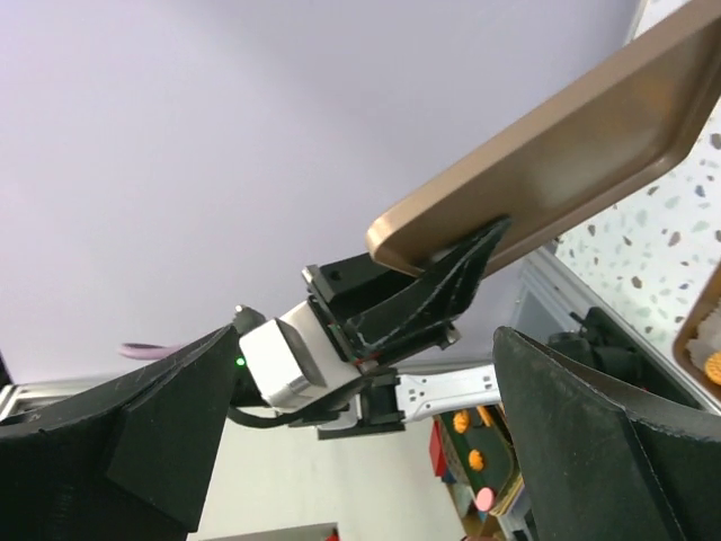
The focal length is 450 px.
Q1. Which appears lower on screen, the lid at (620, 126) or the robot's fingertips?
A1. The robot's fingertips.

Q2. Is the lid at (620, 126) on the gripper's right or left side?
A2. Right.

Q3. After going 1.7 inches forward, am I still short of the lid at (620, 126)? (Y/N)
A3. Y.

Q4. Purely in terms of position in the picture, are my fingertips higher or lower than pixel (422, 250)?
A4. Lower.

